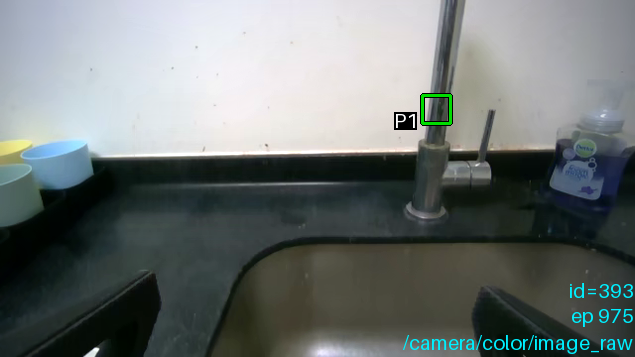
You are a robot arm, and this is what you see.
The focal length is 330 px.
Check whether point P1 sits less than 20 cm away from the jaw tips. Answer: No.
